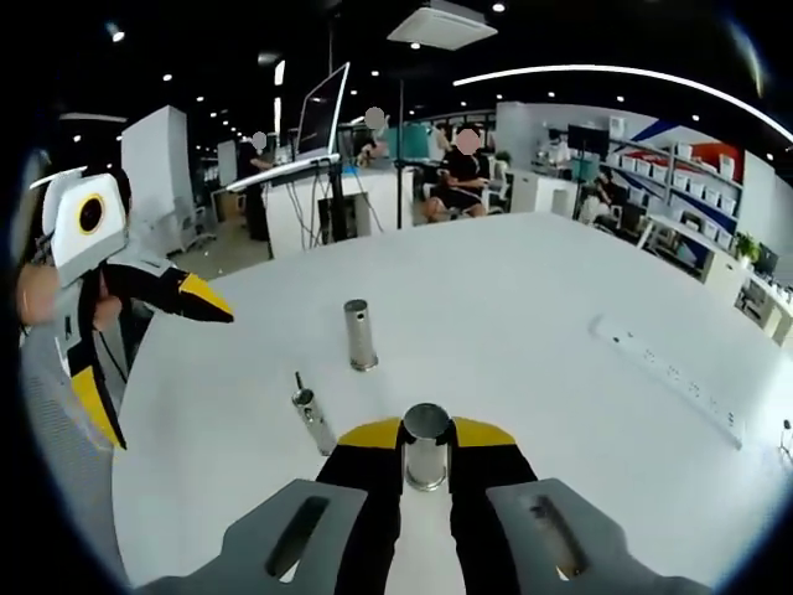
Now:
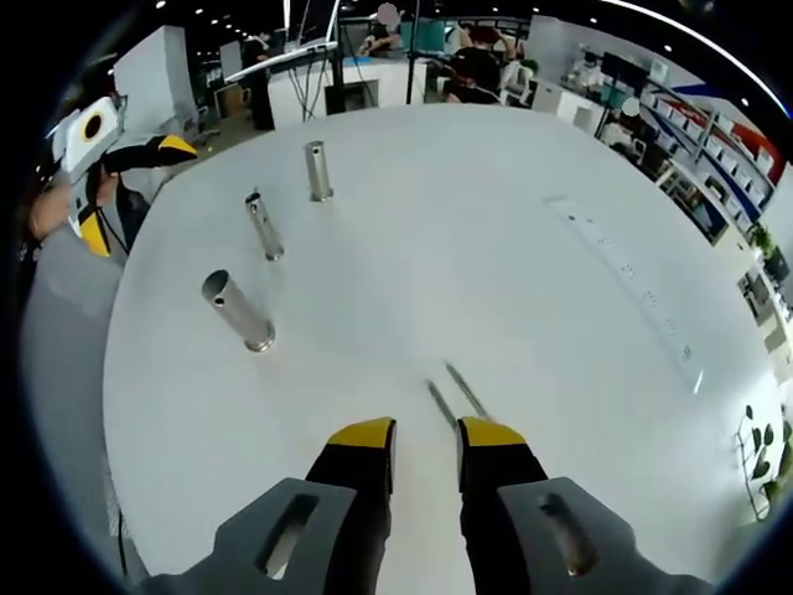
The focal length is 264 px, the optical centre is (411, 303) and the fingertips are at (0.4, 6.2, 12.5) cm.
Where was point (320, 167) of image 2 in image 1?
[364, 334]
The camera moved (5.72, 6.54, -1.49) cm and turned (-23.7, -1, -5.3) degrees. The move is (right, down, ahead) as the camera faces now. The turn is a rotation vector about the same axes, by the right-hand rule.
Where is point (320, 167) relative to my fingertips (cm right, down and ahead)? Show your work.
In image 1: (364, 334)
Lens distortion: too large to triangulate
Estimated depth ~ 22.6 cm
Right of the camera ~ -9.1 cm
Down from the camera ~ -13.4 cm
From the fingertips = (right, down, depth) - fingertips = (-9.1, -13.4, 22.6) - (0.4, 6.2, 12.5) = (-9.5, -19.6, 10.1) cm
Between the fingers? no
